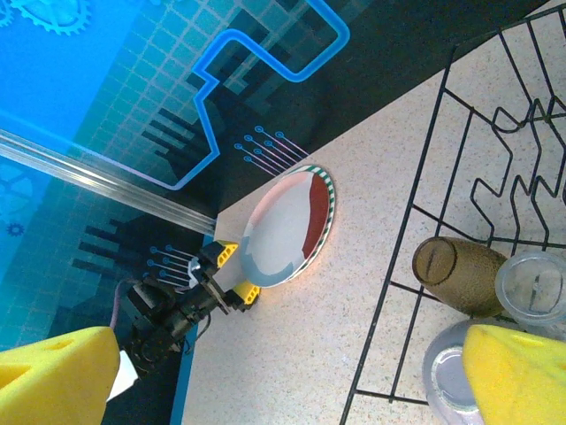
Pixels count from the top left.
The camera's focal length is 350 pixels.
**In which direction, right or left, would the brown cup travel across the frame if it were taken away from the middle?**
right

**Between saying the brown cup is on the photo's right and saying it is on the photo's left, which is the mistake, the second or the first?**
the second

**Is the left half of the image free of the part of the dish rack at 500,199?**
yes

